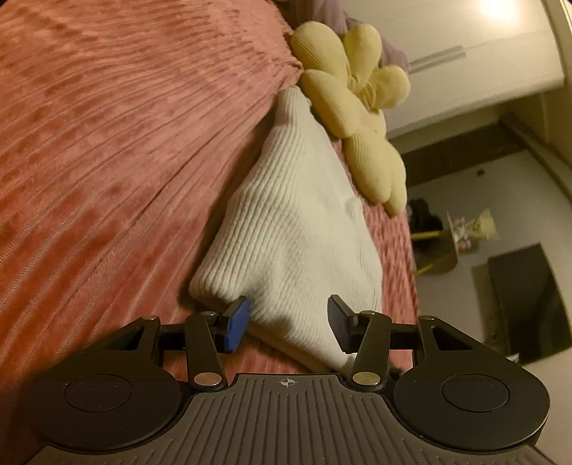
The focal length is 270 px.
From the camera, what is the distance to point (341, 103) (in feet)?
1.441

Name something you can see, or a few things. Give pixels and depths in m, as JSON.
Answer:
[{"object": "yellow flower-shaped cushion", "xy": [354, 106], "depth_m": 0.490}, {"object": "pink ribbed bedspread", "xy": [106, 142], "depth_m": 0.129}, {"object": "white ribbed knit garment", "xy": [293, 222], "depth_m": 0.194}]

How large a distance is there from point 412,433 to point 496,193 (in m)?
3.159

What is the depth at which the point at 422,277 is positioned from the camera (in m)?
2.178

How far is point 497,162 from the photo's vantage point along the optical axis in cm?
248.7

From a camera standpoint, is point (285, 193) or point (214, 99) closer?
point (285, 193)

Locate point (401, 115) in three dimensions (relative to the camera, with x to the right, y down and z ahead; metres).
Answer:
(0.946, -0.969, 1.927)

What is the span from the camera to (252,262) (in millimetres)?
166

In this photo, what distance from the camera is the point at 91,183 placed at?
11.5 centimetres

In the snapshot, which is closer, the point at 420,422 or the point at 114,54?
the point at 420,422

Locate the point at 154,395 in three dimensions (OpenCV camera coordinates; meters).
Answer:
(-0.032, 0.039, 0.050)

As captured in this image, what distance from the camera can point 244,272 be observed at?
16.1 cm

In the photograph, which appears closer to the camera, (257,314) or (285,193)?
(257,314)

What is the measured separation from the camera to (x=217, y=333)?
0.094 meters

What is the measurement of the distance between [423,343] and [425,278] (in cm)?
243.1

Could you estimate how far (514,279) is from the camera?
4.855 feet

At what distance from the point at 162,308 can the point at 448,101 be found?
237.3 centimetres

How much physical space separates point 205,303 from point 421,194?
10.787ft
